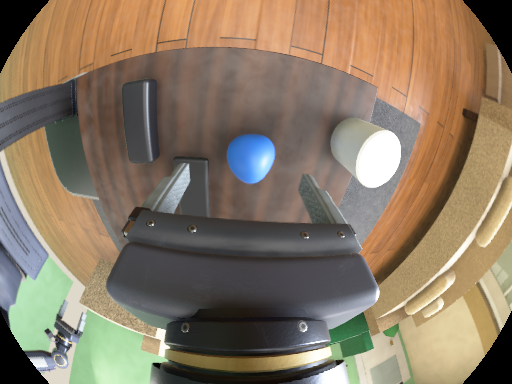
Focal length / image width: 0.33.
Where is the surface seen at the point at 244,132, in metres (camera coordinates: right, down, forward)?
(-0.017, -0.088, 0.240)

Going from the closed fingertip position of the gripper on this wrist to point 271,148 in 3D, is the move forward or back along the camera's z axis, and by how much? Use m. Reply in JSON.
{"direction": "forward", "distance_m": 0.047}

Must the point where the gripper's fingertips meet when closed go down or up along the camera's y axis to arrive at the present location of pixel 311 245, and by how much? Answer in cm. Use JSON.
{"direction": "down", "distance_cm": 3.8}

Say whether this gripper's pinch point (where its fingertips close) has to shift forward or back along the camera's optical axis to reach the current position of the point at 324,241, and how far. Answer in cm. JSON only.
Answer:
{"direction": "back", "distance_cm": 9.1}

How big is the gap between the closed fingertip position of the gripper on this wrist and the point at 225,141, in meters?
0.109

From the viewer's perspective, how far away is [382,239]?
111.2 centimetres

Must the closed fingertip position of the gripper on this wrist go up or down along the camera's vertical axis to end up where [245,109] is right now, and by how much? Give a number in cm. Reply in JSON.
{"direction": "up", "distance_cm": 10.2}

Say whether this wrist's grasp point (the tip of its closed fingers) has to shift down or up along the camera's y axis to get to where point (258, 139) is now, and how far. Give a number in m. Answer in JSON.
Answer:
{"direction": "up", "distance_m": 0.051}

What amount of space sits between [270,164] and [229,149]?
2.20 inches

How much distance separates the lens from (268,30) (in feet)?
1.374

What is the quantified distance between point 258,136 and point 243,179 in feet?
0.193

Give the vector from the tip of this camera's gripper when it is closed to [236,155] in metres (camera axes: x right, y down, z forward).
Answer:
(-0.014, -0.029, 0.038)

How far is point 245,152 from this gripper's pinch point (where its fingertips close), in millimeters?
46

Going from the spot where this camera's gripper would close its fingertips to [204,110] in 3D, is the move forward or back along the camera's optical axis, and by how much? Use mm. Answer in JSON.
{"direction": "forward", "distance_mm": 55}

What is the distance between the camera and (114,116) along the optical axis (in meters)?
0.201

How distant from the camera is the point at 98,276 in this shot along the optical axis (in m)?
0.788

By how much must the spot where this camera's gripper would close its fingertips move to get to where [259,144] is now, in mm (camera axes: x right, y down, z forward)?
(14, -43, 38)

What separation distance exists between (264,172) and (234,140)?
56 millimetres

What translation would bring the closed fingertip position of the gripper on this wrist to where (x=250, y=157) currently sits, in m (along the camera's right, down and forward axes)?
(0.004, -0.026, 0.033)

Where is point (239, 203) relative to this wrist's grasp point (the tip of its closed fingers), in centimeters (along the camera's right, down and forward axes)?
(-2.0, 3.6, 14.7)
